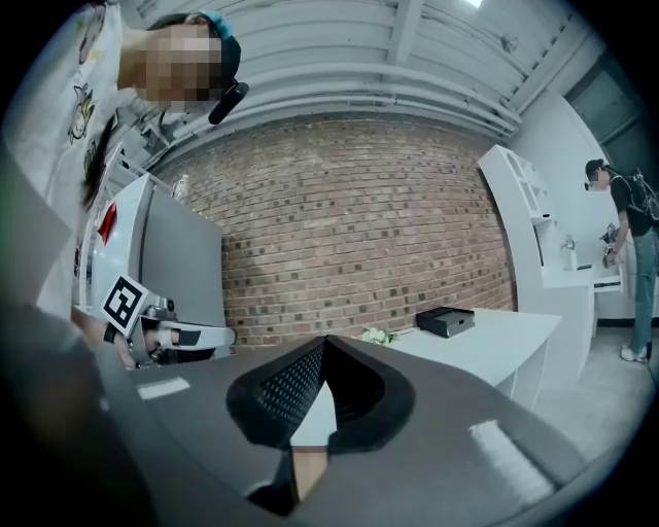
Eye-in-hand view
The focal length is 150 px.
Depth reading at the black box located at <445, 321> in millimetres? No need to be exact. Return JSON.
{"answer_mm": 585}
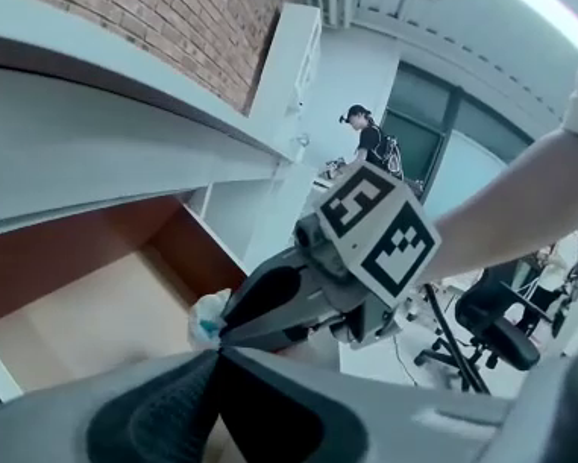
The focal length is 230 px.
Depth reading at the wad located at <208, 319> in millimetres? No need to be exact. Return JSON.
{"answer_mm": 194}
